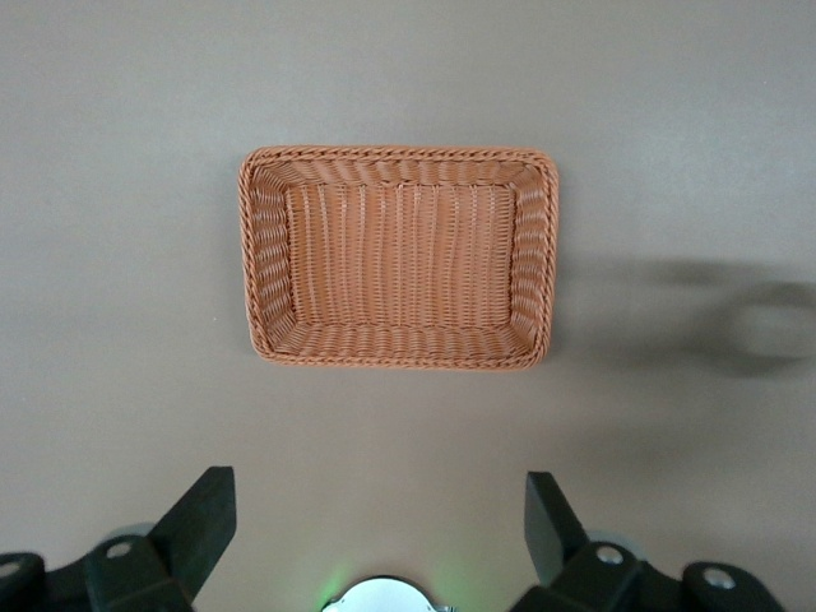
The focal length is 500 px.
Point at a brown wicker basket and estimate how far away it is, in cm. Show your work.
Position in the image: (392, 255)
Edges: (244, 255), (555, 259)
Size in the image = √((555 - 244)² + (259 - 255)²) = 311 px
Real size ≈ 34.5 cm
Distance = focal length × real size / size in the image = 500 × 34.5 / 311 = 55.5 cm
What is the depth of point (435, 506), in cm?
68.2
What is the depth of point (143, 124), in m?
0.580
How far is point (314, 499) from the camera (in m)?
0.687
